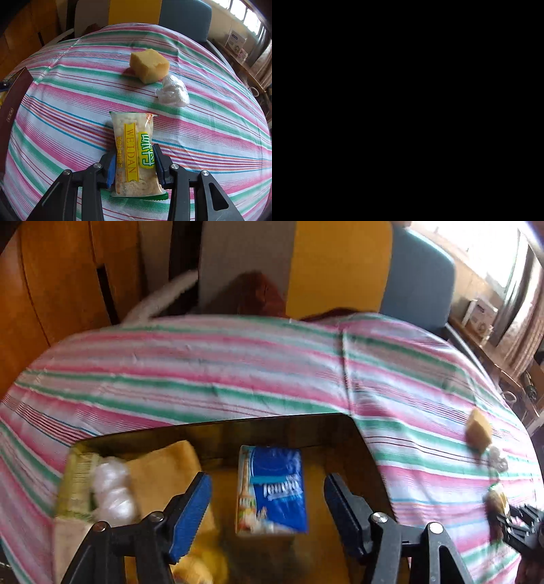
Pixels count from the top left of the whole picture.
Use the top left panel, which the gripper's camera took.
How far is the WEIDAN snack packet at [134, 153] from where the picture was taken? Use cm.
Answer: 9.4 centimetres.
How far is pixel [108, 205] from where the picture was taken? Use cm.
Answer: 8.5 centimetres.
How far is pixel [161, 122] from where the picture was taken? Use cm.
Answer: 14.2 centimetres.
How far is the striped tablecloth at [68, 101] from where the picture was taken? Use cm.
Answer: 14.6 centimetres.
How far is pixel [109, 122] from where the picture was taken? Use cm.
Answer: 13.6 centimetres.
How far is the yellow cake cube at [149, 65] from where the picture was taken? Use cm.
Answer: 14.7 centimetres.
